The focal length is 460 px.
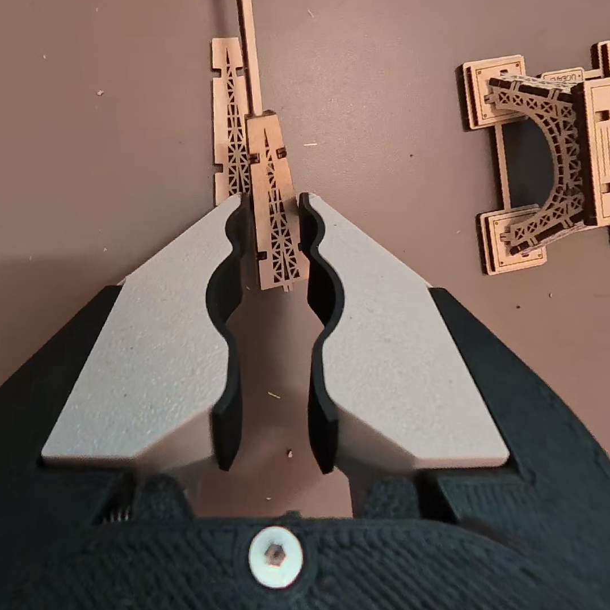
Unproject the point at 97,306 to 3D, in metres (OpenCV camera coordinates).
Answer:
(-0.041, -0.001, 0.087)

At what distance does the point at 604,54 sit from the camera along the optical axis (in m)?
0.177

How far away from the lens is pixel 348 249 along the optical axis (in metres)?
0.105

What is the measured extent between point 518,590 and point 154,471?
46 millimetres

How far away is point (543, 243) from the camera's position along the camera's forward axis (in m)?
0.178

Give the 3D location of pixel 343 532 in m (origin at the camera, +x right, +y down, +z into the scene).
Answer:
(0.004, 0.025, 0.057)

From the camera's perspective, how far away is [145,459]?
0.066m

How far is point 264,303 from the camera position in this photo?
0.177 meters

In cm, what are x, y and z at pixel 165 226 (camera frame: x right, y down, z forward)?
(-5.2, -3.0, 16.3)

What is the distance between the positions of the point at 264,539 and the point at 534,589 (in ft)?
0.093

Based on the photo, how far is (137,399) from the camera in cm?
7.2

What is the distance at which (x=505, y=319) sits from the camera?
0.200 m

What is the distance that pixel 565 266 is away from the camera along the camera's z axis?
0.200 meters

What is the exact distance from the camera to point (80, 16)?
0.458ft
